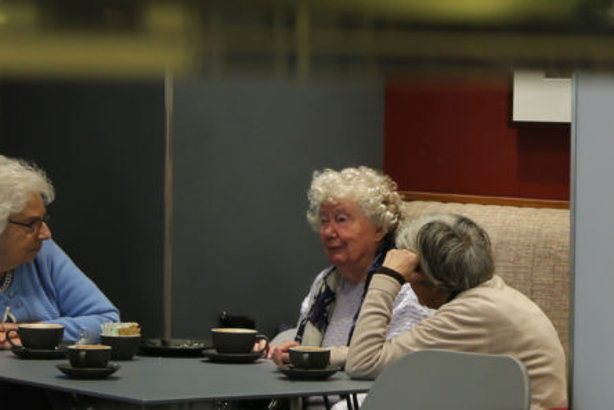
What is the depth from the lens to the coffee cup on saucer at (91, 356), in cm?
814.4
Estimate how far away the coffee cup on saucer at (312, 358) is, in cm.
829.2
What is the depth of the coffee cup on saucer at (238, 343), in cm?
901.6
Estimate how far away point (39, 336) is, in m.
8.891
